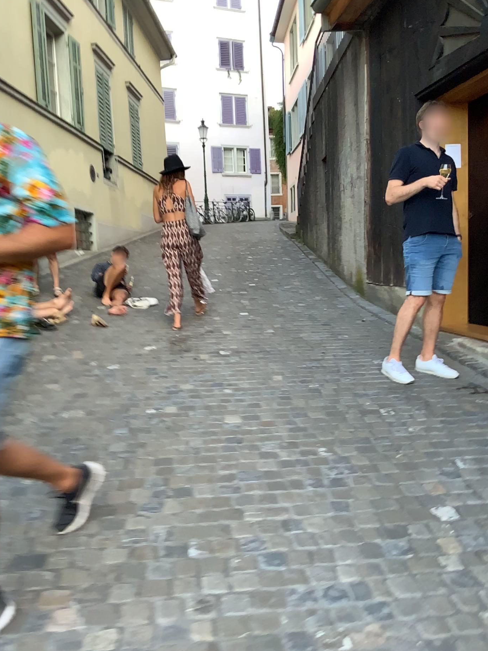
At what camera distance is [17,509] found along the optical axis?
2.18 metres

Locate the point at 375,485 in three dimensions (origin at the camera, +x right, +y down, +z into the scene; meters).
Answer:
(0.59, 0.71, 2.52)

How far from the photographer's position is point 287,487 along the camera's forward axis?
252 cm

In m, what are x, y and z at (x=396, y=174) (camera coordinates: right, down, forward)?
(1.06, -1.05, 3.91)

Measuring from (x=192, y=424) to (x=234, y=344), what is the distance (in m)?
1.55

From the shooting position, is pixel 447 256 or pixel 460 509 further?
pixel 447 256

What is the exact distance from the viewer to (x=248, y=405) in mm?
3499

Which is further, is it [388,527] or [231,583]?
[388,527]

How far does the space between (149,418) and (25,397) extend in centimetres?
86

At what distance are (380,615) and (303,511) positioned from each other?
61 centimetres

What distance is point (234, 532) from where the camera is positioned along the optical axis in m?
2.19

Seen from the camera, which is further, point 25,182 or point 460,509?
point 460,509

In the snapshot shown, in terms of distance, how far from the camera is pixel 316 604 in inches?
71.0

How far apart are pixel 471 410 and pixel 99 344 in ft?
9.24

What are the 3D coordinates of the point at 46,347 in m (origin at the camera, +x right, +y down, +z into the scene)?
(-1.55, 0.17, 4.42)

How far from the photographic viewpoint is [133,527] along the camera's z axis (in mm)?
2217

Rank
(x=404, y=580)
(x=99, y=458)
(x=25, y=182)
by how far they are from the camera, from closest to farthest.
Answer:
(x=25, y=182)
(x=404, y=580)
(x=99, y=458)

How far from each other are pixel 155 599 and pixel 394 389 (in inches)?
92.7

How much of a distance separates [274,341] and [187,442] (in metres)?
1.96

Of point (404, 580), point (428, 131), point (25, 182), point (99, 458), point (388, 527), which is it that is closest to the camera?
point (25, 182)

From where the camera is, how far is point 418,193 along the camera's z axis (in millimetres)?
3806

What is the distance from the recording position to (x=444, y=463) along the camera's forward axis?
107 inches

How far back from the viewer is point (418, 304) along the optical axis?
3.96m
